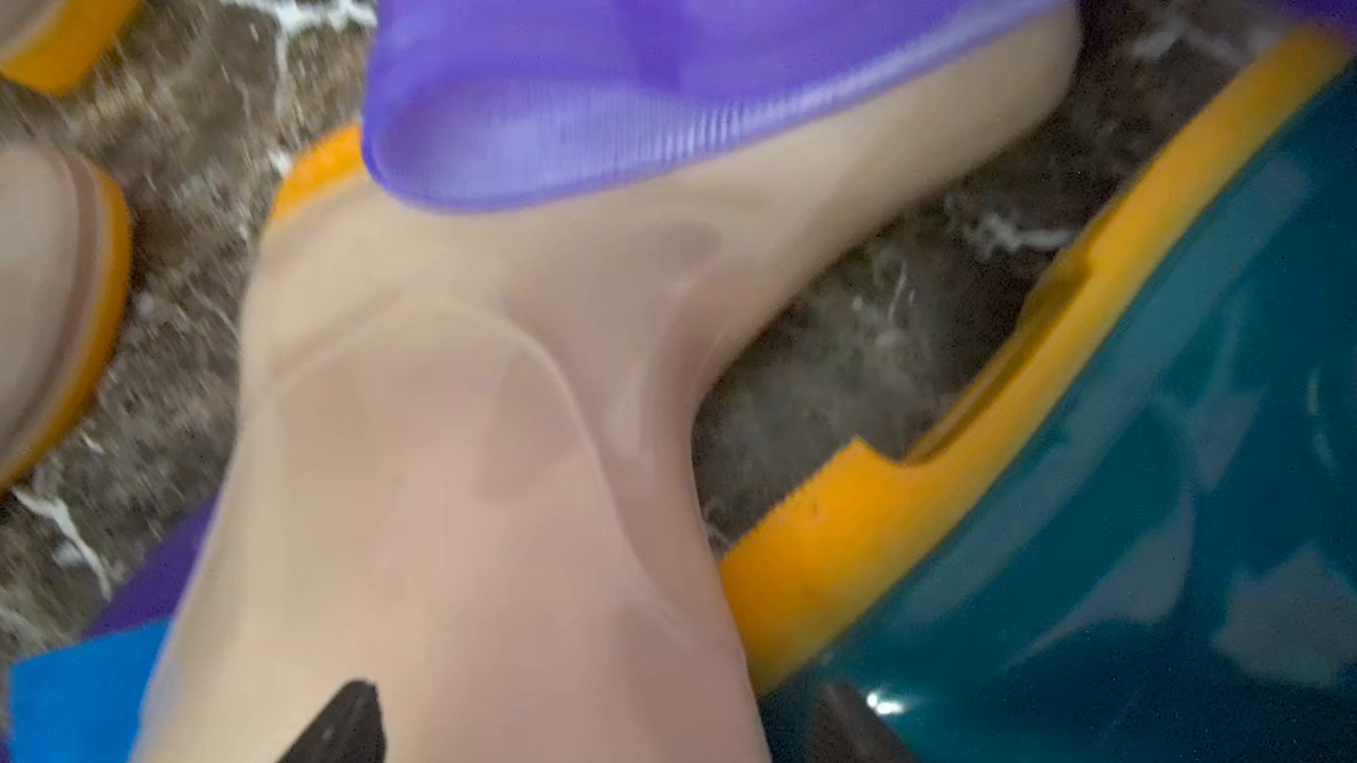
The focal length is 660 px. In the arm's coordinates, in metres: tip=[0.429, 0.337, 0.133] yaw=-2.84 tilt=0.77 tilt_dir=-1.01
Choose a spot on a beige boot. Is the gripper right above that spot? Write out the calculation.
Beige boot: pixel (462, 545)
Where the gripper would land: (623, 686)
Error right in the image ≈ -0.032 m
Error up in the image ≈ 0.022 m
Image right, in the arm's axes = (cos(yaw), sin(yaw)) = (cos(-2.84), sin(-2.84)) = (-0.955, -0.297)
Image up, in the arm's axes = (-sin(yaw), cos(yaw)) = (0.297, -0.955)
Move = error right * image right + error up * image up = -0.032 * (-0.955, -0.297) + 0.022 * (0.297, -0.955) = (0.037, -0.012) m
Goal = tip + move = (0.429, 0.337) + (0.037, -0.012) = (0.466, 0.325) m
Length of the move = sqrt(0.037^2 + (-0.012)^2) = 0.039 m
Lined up (within 0.02 m)? 0.039 >= 0.02, so no
